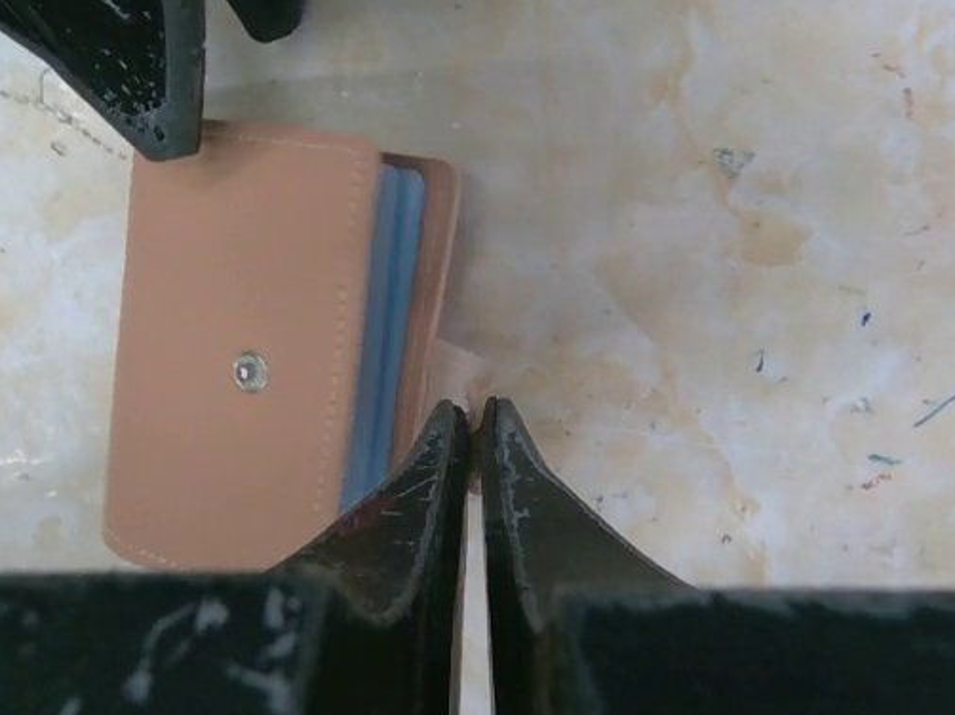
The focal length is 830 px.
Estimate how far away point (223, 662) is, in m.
0.03
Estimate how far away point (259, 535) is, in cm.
17.5
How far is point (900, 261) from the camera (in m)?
0.24
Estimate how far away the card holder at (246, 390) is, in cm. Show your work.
Actual size ≈ 6.8 cm
Opposite edges: (118, 337), (429, 364)
Apparent size = √((429 − 118)² + (364 − 337)²) = 312 px
Depth = focal length × actual size / apparent size = 830 × 6.8 / 312 = 18.1 cm
